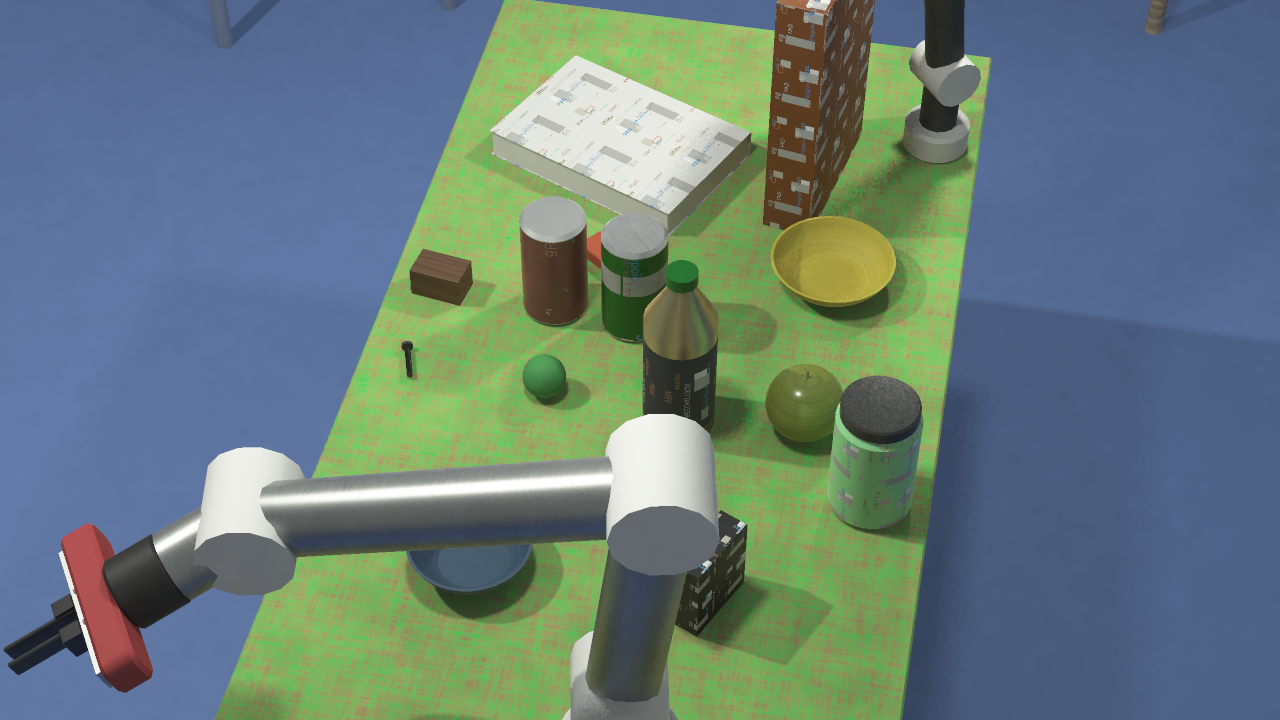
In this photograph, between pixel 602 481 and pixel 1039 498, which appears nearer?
pixel 602 481

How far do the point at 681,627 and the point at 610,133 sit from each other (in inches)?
25.20

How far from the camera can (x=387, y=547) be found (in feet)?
5.249

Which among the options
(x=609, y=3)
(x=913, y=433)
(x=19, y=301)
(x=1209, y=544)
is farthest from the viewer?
(x=609, y=3)

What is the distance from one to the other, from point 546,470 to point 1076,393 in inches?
62.01

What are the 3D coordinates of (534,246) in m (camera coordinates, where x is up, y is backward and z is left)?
(0.111, -2.054, 0.103)

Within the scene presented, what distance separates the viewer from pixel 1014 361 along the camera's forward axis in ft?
9.855

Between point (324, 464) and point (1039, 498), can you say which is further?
point (1039, 498)

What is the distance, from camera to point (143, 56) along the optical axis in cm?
347.5

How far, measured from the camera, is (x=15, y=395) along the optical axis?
295.2 cm

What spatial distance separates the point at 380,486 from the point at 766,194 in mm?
742

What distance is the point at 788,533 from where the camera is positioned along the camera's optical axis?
1.947 m

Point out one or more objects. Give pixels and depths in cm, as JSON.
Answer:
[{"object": "ball", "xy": [544, 376], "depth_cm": 203.2}, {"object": "book", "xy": [620, 143], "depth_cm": 227.4}]

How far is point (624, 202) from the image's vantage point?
223.0cm

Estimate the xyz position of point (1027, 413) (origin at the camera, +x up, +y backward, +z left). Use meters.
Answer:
(-0.075, -2.935, -0.540)

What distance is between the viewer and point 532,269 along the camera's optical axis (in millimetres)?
2080

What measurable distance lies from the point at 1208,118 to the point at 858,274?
4.629ft

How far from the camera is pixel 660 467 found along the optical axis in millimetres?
1492
